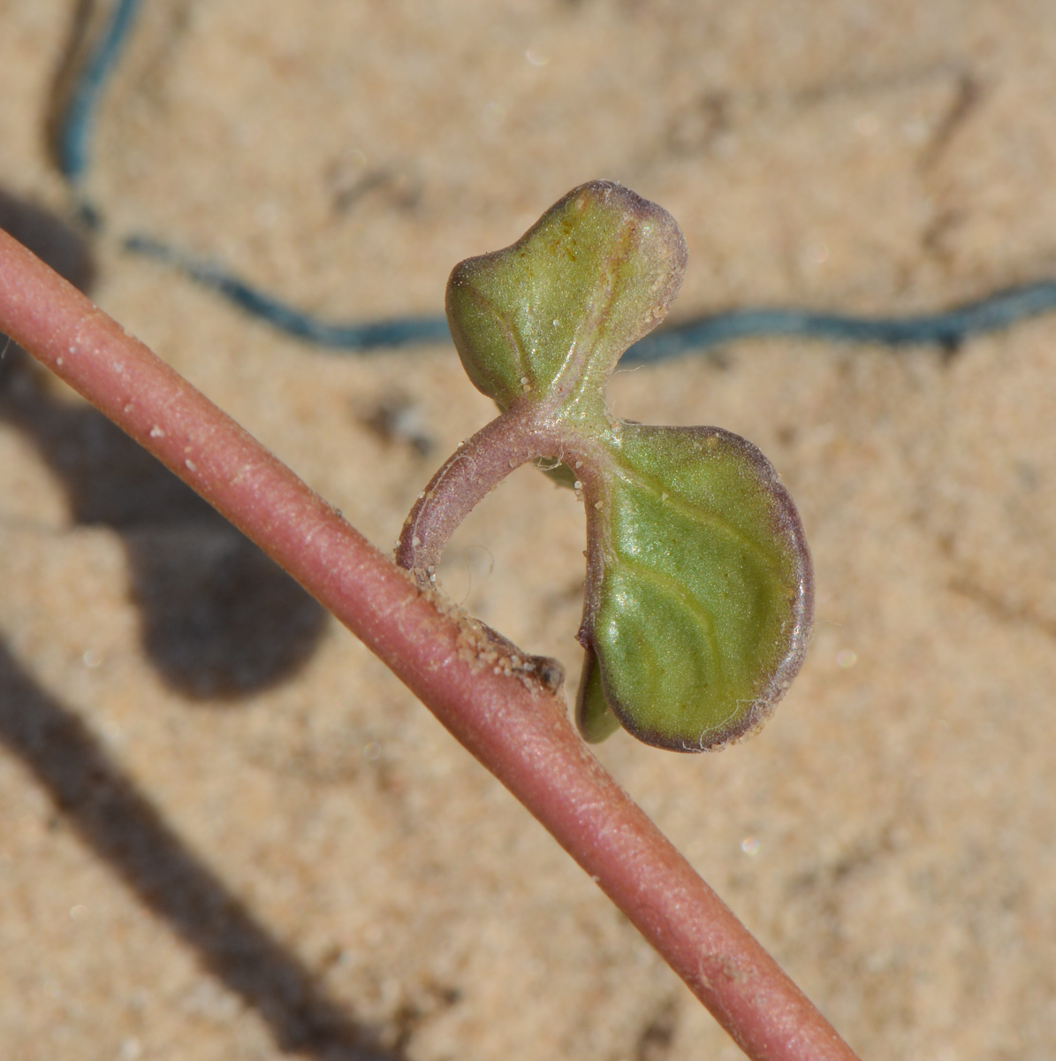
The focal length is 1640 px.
what is distance of the spot at pixel (x=561, y=782) to the camera
A) 0.063 m
B) 0.037 m
A
The green leaf at pixel (x=636, y=483) is how far from the camera?
A) 0.117 m
B) 0.022 m
C) 0.066 m
D) 0.038 m
C
Need to know if the spot at pixel (x=693, y=681) is further from the camera than the spot at pixel (x=456, y=874).
A) Yes
B) No
B
How far do you reckon the spot at pixel (x=561, y=782) is from the green leaf at pixel (x=636, y=483)? Give it in meters.
0.012 m
